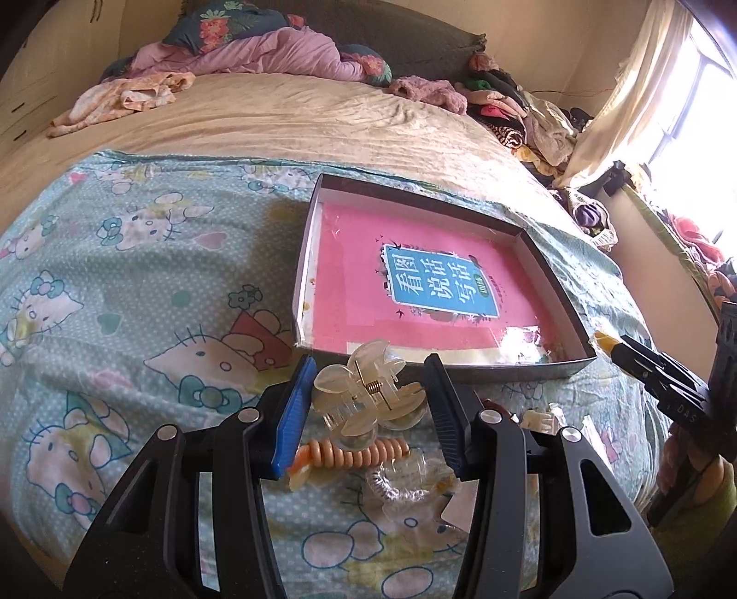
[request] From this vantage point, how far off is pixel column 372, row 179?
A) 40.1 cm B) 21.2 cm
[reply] A) 40.1 cm
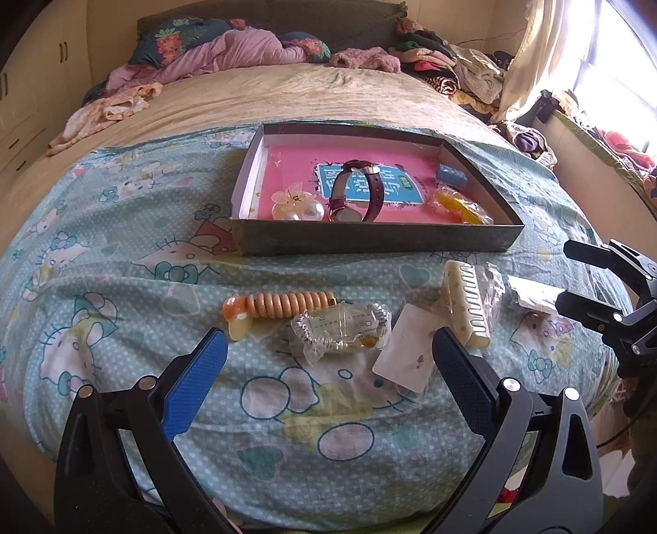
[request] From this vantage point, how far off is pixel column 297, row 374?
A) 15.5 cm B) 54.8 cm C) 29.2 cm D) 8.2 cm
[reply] A) 15.5 cm
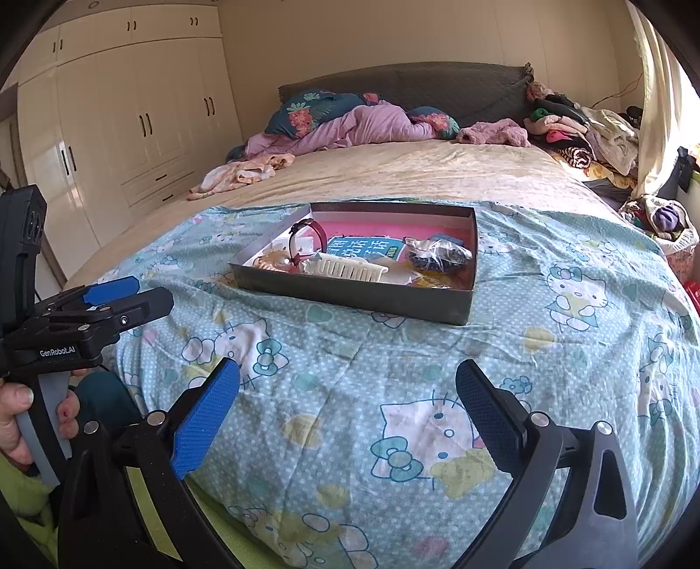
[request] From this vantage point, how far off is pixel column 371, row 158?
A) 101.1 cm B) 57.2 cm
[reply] A) 101.1 cm
